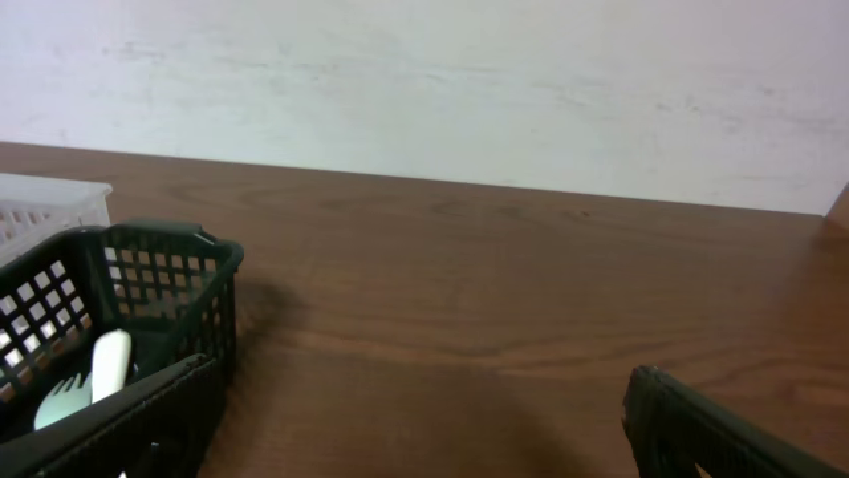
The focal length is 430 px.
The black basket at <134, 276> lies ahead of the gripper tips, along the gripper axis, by one hundred ninety-eight millimetres.
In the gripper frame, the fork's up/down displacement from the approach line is one hundred twenty-four millimetres down.
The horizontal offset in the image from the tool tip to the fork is two hundred thirteen millimetres left.
